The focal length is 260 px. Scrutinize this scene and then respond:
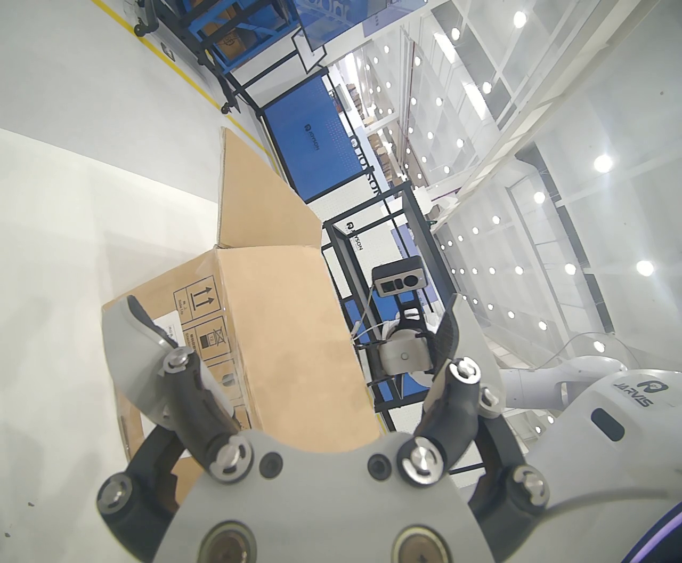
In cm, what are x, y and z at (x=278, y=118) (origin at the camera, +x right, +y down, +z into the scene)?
(-64.0, -226.4, 337.3)

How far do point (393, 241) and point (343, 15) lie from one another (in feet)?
7.105

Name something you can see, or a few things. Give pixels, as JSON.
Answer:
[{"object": "box", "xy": [287, 330]}]

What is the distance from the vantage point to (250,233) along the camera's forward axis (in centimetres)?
27.9

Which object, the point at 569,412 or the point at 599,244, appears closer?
the point at 569,412

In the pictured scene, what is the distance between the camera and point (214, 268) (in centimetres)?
21.5

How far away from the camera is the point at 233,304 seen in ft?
0.689

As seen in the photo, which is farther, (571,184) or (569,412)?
(571,184)

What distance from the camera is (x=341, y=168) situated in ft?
10.415

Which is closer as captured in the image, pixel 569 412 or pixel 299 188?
pixel 569 412

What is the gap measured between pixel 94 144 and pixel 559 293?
244.31 inches

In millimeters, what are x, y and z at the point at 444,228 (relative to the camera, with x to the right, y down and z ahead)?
(2840, -1388, 6098)

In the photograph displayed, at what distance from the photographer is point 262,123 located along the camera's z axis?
3421 mm

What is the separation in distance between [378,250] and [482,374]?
9.808 feet

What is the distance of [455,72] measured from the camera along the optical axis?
377.5cm

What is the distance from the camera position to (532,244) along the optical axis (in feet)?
15.020

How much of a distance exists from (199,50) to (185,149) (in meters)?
1.313

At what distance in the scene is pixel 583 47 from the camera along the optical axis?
7.368 ft
